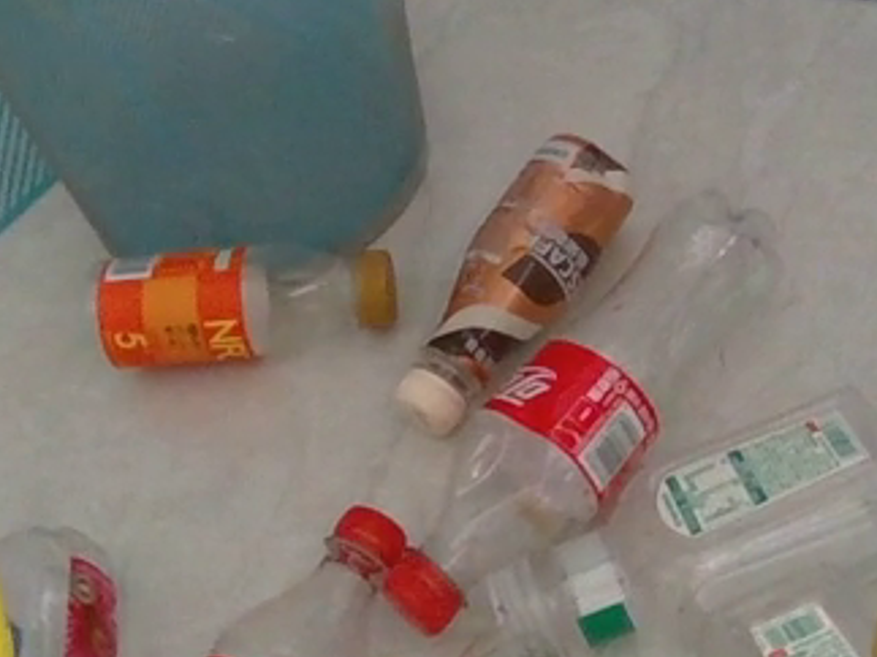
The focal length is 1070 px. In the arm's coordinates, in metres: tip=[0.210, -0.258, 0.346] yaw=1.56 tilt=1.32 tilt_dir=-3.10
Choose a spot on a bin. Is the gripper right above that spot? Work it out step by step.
Bin: pixel (191, 77)
Where the gripper would land: below the image
Error right in the image ≈ -0.142 m
Error up in the image ≈ 0.359 m
Image right, in the arm's axes = (cos(yaw), sin(yaw)) = (cos(1.56), sin(1.56)) = (0.011, 1.000)
Image up, in the arm's axes = (-sin(yaw), cos(yaw)) = (-1.000, 0.011)
Move = error right · image right + error up · image up = -0.142 · (0.011, 1.000) + 0.359 · (-1.000, 0.011) = (-0.361, -0.138) m
Goal = tip + move = (0.210, -0.258) + (-0.361, -0.138) = (-0.151, -0.396) m
Distance to move = √((-0.361)² + (-0.138)²) = 0.386 m
Lined up (within 0.02 m)? 0.386 ≥ 0.02, so no
